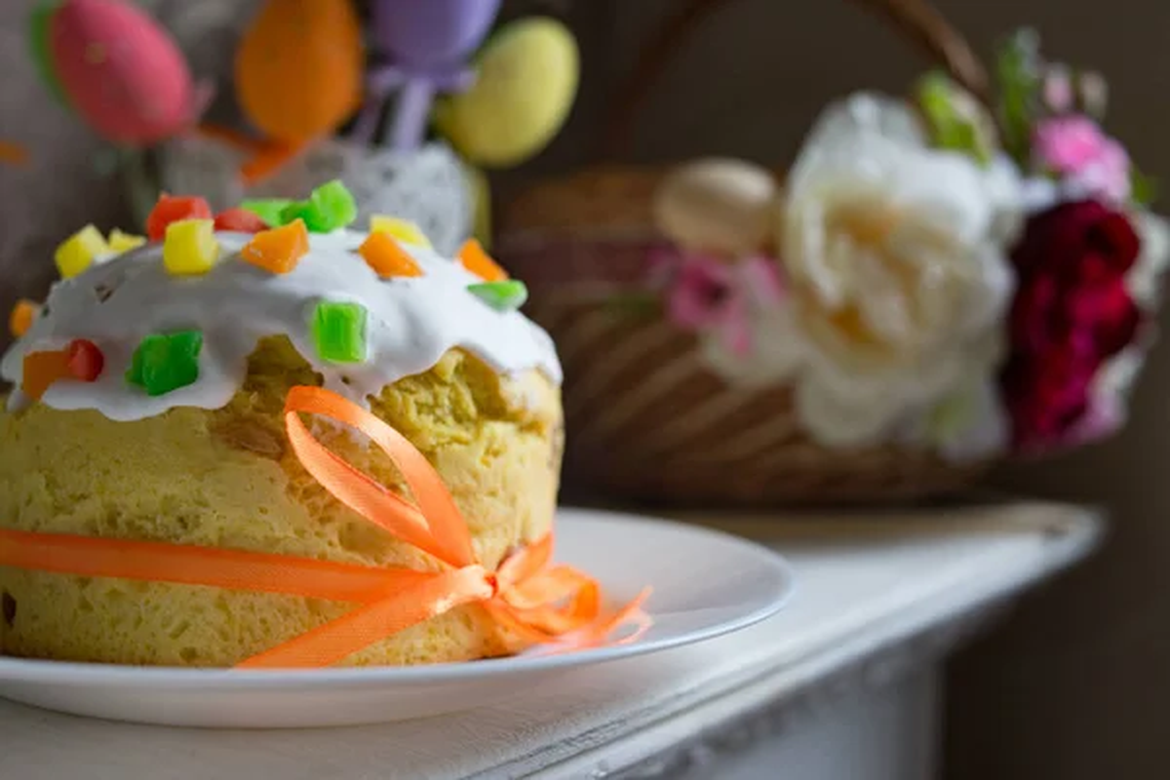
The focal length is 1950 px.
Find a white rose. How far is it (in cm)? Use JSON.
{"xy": [896, 275], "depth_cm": 64.3}
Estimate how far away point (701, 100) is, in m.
0.874
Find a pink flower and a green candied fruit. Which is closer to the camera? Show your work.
Pink flower: at (720, 297), depth: about 66.7 cm
Green candied fruit: at (166, 361), depth: about 44.4 cm
Compare the depths: 44.4 < 66.7
Closer: green candied fruit
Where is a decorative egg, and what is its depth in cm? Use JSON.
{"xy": [513, 94], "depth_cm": 62.8}
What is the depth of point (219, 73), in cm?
69.2
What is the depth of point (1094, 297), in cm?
65.6
